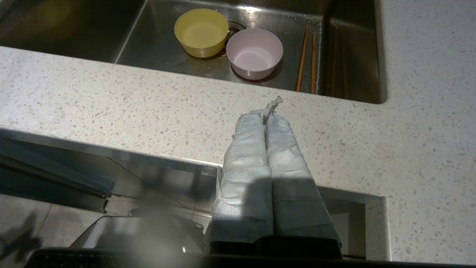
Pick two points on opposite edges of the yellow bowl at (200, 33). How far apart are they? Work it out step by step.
Real span ≈ 12.0 cm
Opposite edges: (174, 33), (228, 33)
Apparent span = 228 − 174 = 54 px
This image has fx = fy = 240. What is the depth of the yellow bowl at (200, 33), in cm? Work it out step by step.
Distance = focal length × real span / apparent span = 240 × 12.0 / 54 = 53.3 cm
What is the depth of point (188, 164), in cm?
23.6
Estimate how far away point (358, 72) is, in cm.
33.4
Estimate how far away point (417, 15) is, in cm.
30.4
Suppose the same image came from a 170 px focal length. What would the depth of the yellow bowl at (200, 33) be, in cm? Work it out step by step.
Distance = focal length × real span / apparent span = 170 × 12.0 / 54 = 37.8 cm
